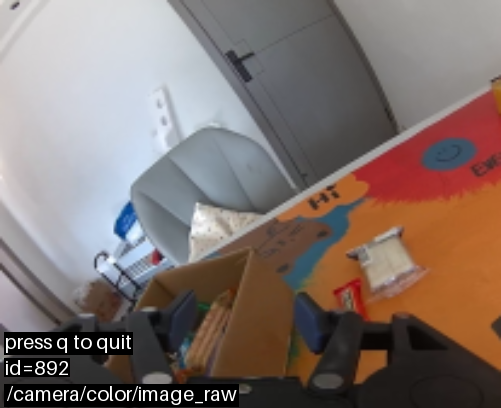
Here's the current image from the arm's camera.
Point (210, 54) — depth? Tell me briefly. The distance between the lens and point (210, 54) is 1.6 m.
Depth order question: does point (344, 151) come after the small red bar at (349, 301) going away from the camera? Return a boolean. true
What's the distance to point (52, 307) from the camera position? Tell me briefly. In this image, the depth of point (52, 307) is roughly 2.2 m.
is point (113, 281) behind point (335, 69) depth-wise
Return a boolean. true
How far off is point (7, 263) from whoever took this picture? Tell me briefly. Point (7, 263) appears at a camera distance of 1.9 m.
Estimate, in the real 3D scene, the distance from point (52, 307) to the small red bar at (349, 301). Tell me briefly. Going straight from point (52, 307) to the small red bar at (349, 301) covers 2.9 m.
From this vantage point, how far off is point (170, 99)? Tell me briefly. Point (170, 99) lies at roughly 1.7 m from the camera.
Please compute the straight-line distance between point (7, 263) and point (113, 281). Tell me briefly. The distance separating point (7, 263) and point (113, 281) is roughly 1.1 m.
